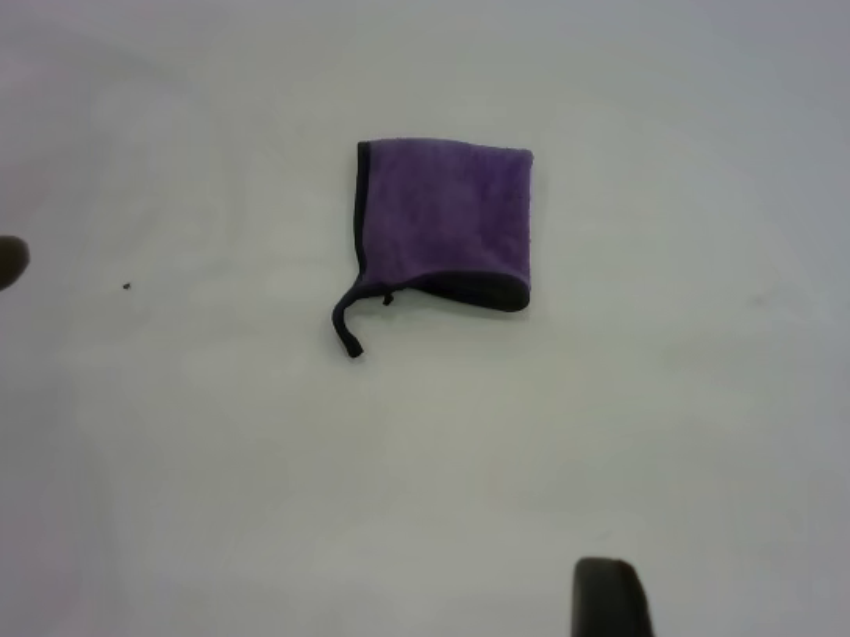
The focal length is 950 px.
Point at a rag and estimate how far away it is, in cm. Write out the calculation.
Position in the image: (449, 222)
Opposite edges: (354, 247), (529, 249)
Apparent size = sqrt((529 - 354)^2 + (249 - 247)^2) = 175 px
Physical size: about 10.6 cm
Distance = focal length * physical size / apparent size = 950 * 10.6 / 175 = 57.5 cm
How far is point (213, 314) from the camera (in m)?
0.557
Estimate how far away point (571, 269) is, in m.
0.578
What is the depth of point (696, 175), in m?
0.617
